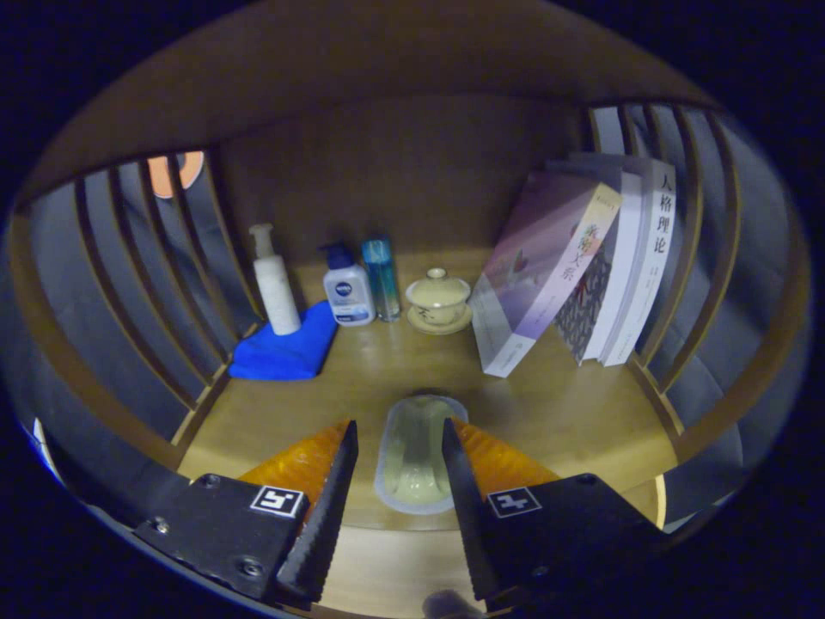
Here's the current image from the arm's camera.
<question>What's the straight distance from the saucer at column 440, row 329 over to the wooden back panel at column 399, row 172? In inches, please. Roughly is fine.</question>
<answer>9 in</answer>
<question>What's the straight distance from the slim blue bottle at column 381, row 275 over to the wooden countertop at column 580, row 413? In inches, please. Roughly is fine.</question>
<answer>12 in</answer>
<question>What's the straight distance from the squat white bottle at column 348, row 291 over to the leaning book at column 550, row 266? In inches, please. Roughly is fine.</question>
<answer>10 in</answer>
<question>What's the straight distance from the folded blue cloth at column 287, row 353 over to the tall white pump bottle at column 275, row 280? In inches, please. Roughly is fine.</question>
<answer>5 in</answer>
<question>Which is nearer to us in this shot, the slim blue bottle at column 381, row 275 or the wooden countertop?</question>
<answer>The wooden countertop</answer>
